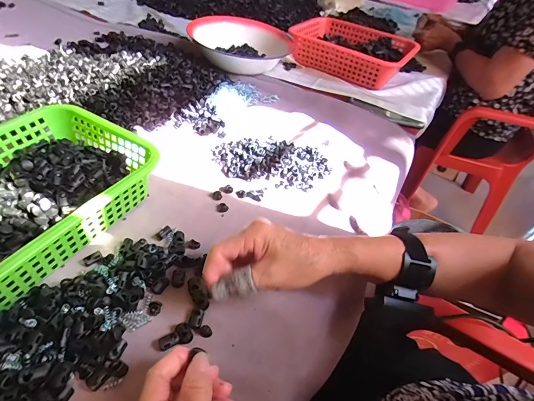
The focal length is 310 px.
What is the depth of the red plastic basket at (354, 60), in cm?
85.8
